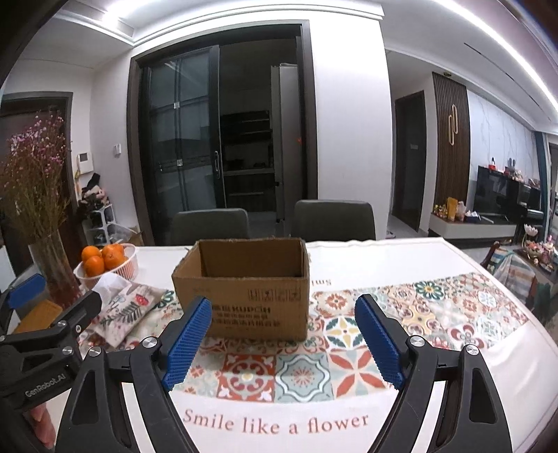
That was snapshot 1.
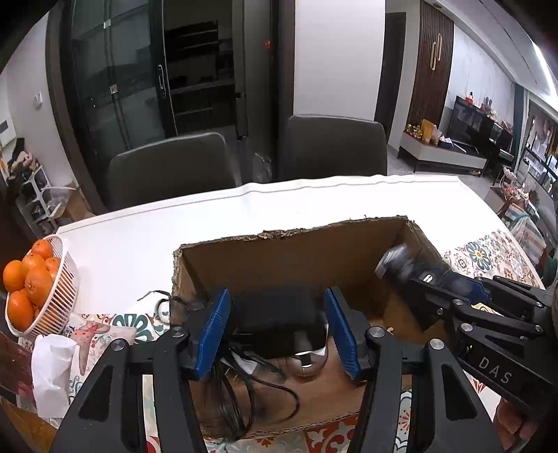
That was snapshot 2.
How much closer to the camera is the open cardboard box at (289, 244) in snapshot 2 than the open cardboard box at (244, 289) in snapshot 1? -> 13 cm.
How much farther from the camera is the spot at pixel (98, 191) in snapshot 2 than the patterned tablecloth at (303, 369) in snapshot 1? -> 92 cm.
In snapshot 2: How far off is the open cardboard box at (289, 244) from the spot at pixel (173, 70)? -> 340 cm.
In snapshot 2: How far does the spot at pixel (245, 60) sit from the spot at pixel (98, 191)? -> 144 cm.
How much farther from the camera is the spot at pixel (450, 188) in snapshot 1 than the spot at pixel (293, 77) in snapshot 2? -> 120 cm.
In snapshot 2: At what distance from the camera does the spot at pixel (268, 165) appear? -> 158 cm.
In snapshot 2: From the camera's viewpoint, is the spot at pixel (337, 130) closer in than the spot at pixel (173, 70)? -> Yep.
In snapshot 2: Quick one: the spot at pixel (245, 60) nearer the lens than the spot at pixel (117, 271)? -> Nope.
